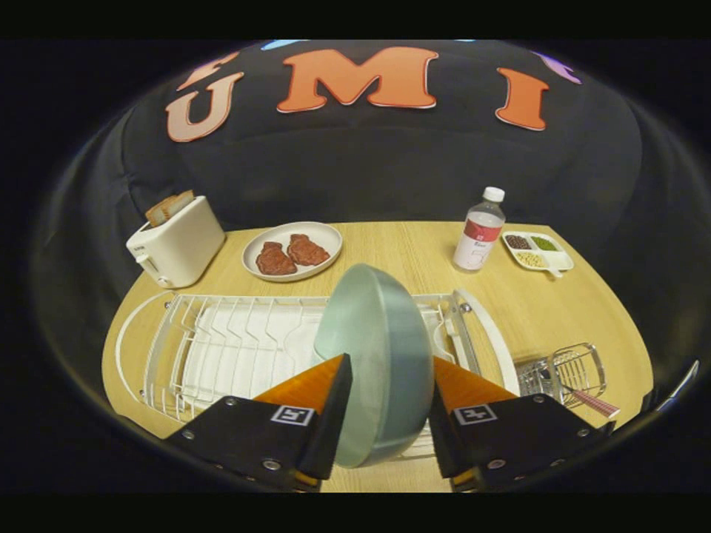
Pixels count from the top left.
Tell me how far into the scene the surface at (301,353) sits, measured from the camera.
About 299 mm.

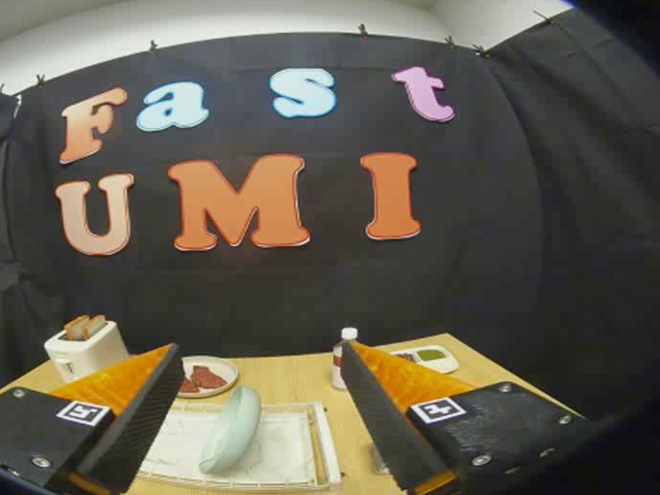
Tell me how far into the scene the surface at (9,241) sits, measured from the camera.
About 634 mm.

